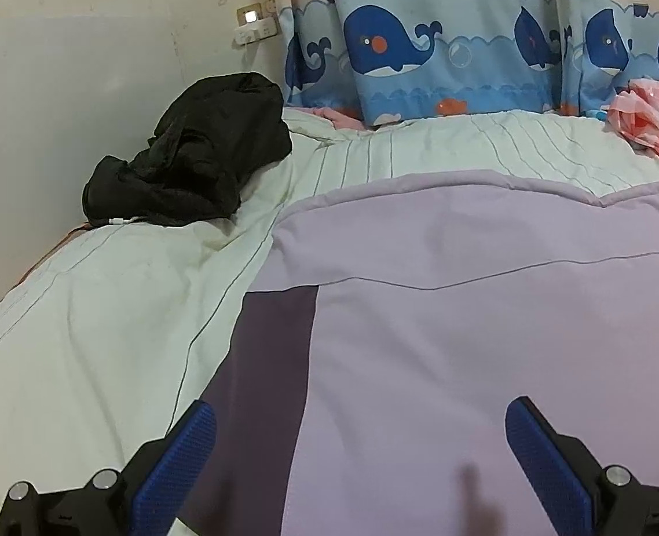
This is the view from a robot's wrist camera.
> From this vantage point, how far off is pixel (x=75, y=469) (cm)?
roughly 18.0 cm
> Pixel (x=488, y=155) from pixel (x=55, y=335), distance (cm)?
roughly 80.1 cm
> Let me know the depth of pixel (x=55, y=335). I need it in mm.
roughly 263 mm
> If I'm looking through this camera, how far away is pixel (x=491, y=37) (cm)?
roughly 82.4 cm
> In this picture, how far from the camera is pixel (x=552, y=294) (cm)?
roughly 19.2 cm
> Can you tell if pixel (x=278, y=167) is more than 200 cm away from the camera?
no
